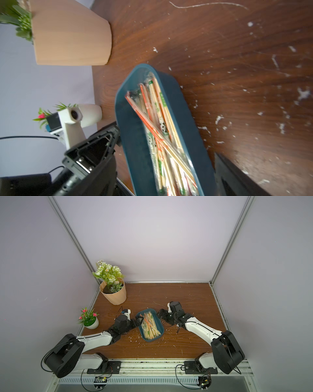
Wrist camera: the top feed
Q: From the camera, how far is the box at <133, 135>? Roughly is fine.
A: 25 cm
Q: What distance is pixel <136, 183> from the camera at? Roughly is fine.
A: 22 cm
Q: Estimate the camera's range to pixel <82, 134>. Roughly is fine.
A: 24 cm
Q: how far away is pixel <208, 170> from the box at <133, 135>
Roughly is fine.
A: 16 cm
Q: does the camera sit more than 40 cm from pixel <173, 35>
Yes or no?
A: No
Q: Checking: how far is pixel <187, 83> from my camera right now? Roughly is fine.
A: 20 cm
